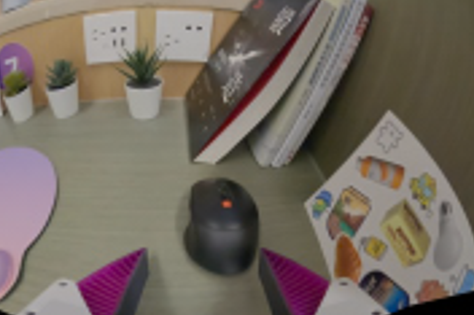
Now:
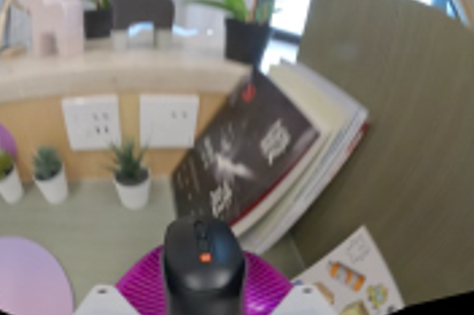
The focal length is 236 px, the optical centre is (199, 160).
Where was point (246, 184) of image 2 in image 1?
[256, 60]
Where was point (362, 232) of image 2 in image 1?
[390, 117]
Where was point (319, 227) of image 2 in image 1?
[342, 133]
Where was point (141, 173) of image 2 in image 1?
[154, 81]
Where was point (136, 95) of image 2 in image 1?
[153, 10]
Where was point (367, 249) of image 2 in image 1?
[399, 133]
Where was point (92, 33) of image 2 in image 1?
out of view
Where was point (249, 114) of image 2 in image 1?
[259, 15]
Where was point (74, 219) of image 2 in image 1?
[80, 129]
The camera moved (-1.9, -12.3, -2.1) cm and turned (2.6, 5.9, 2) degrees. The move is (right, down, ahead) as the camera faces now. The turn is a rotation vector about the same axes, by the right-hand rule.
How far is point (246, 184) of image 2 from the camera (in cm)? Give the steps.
Same point in image 1: (256, 60)
Lens distortion: too large to triangulate
Depth by eye ≈ 26.2 cm
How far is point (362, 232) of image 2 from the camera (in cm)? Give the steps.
Same point in image 1: (390, 117)
Lens distortion: too large to triangulate
Depth by eye ≈ 21.3 cm
